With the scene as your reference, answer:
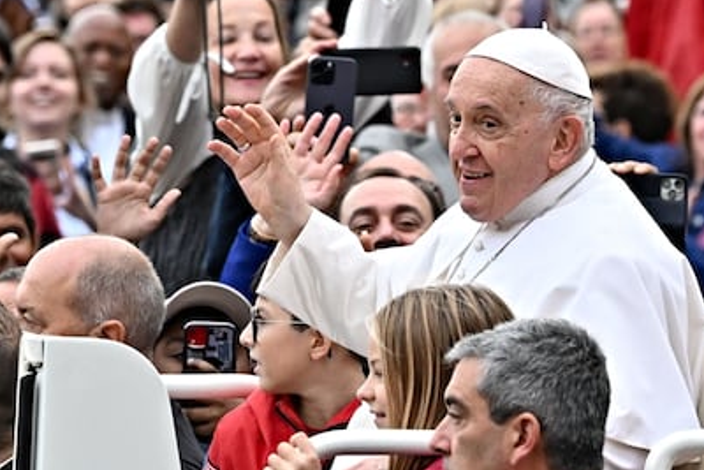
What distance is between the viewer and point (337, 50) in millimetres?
16080

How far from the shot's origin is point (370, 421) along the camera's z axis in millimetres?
11799

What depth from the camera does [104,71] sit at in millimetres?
22130

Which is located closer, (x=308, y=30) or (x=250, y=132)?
(x=250, y=132)

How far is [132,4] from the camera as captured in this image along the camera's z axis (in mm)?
23206

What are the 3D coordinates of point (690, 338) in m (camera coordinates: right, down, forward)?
(0.75, 0.23, 11.83)

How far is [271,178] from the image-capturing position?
1237 cm

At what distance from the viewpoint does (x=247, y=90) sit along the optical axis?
17.4 meters

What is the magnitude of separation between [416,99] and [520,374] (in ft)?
30.8

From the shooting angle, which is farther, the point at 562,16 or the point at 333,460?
the point at 562,16

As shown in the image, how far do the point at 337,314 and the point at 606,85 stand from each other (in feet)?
27.7

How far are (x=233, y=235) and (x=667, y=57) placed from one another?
27.7ft

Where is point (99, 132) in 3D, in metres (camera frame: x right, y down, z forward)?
(-1.02, -0.41, 21.82)

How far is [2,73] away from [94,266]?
325 inches

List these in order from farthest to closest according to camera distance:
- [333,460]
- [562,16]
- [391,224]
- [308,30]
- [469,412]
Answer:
[562,16] → [308,30] → [391,224] → [333,460] → [469,412]

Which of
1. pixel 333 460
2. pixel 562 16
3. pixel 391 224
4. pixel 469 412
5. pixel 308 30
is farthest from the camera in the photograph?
pixel 562 16

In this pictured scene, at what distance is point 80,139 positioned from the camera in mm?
21413

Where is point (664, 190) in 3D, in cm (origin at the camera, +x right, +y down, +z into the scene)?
(81, -11, 1391)

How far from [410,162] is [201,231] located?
1.44m

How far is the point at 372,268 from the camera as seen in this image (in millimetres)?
12572

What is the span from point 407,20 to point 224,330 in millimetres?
3790

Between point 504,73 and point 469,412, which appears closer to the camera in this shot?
point 469,412

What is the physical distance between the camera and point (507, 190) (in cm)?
1214
